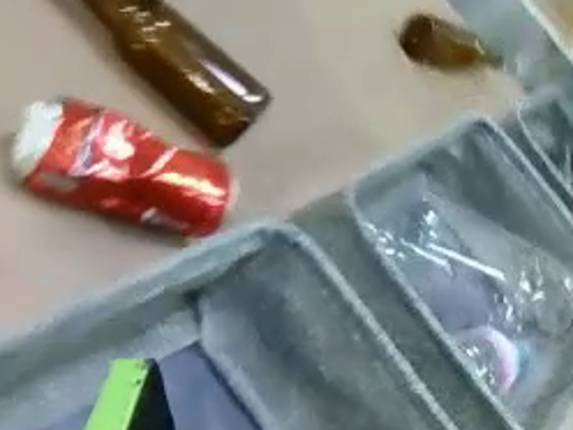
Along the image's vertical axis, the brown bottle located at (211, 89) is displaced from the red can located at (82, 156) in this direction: up.
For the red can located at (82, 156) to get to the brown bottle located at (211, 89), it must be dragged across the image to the right.
